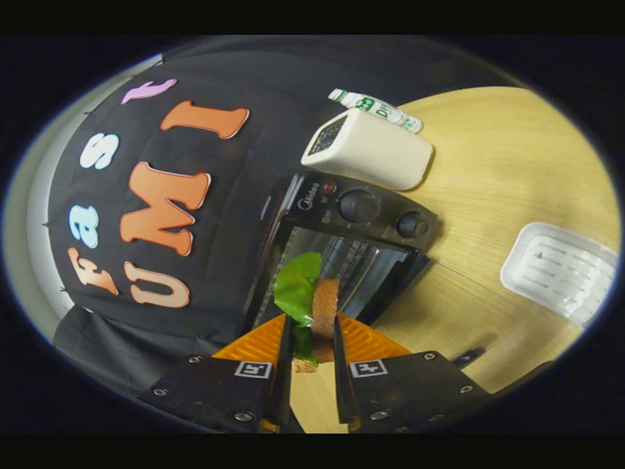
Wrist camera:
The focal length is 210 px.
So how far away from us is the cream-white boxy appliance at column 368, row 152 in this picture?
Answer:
264 millimeters
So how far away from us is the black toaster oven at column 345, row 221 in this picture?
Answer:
205 millimeters
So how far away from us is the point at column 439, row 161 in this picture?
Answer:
252 millimeters
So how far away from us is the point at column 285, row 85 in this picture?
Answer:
526 millimeters
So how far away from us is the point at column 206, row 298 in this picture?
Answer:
750 millimeters
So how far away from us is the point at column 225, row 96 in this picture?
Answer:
493 millimeters
